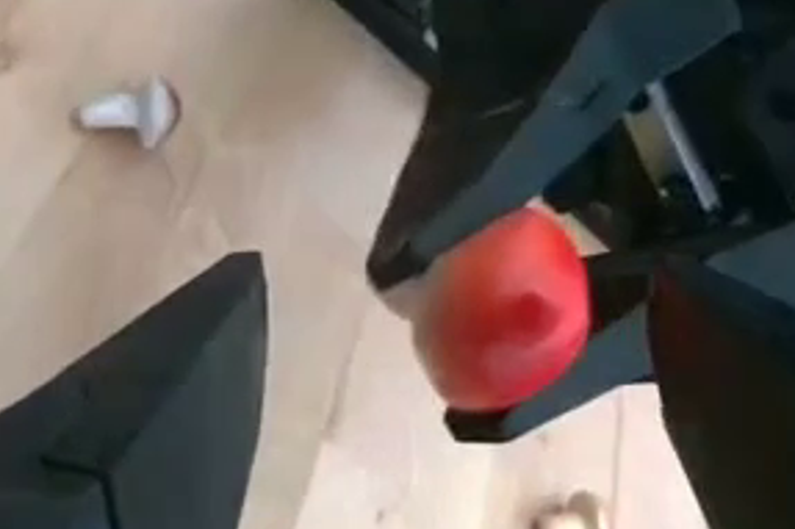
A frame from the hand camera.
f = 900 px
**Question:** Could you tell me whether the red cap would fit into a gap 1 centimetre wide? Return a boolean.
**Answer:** false

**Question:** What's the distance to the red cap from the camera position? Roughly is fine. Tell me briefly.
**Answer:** About 12 centimetres.

